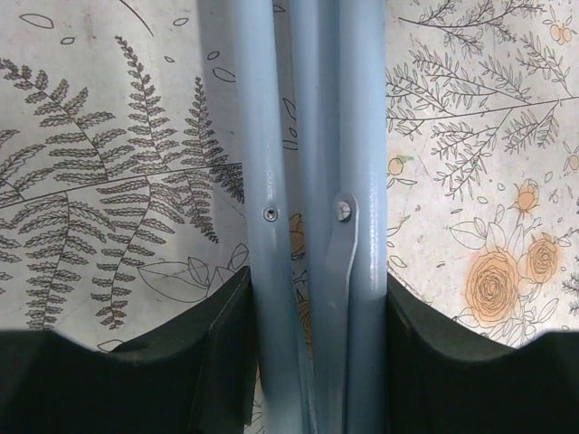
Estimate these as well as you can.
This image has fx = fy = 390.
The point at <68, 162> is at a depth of 13.3 centimeters.
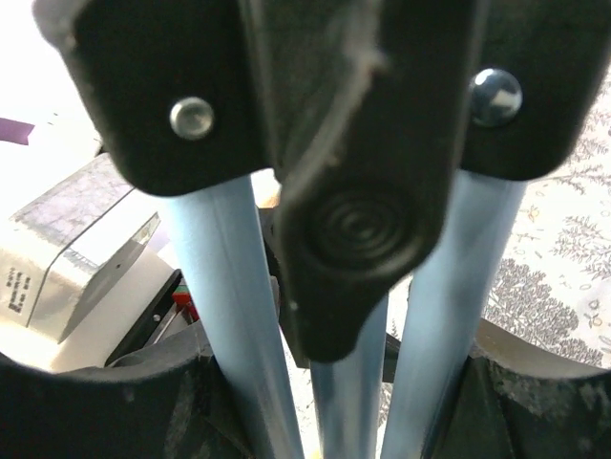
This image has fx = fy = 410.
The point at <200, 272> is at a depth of 6.7 centimeters.
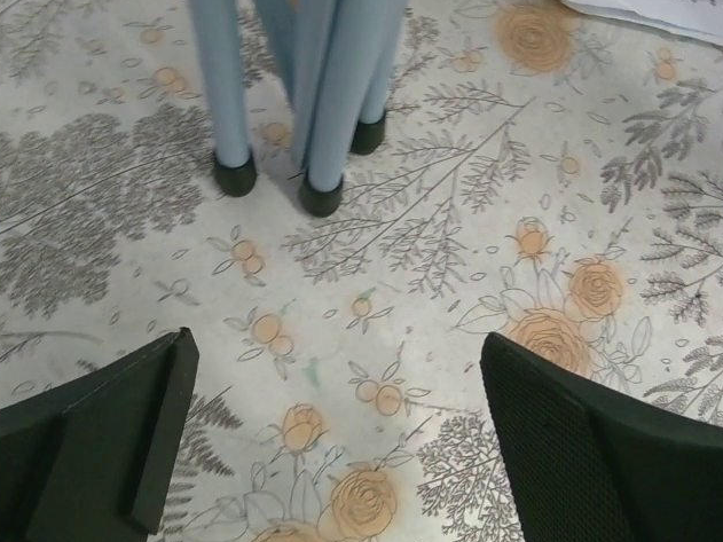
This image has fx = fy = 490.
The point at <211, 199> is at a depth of 22.2 centimeters.
